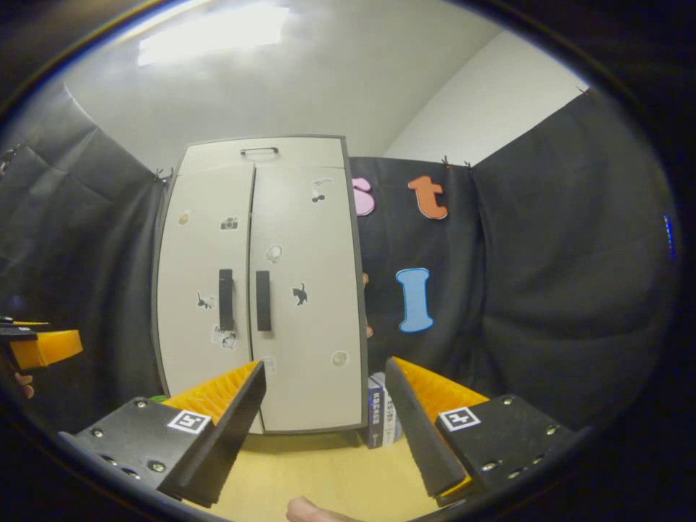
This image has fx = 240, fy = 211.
Operator: is the spot at [297, 267] nearer to camera compared to the spot at [444, 351]
Yes or no?
Robot: Yes
Operator: Tell me the distance from the viewpoint to the spot at [225, 106].
Robot: About 1.374 m
Operator: Which is closest to the camera between the spot at [184, 125] and the spot at [450, 394]?
Robot: The spot at [450, 394]
Operator: What's the camera depth reading for the spot at [227, 180]?
Robot: About 0.532 m
Operator: Estimate the distance between the camera and the spot at [420, 336].
Robot: About 0.946 m
Operator: Taking depth into account, what's the distance between the spot at [184, 125] and the spot at [297, 267]?
Robot: About 2.173 m
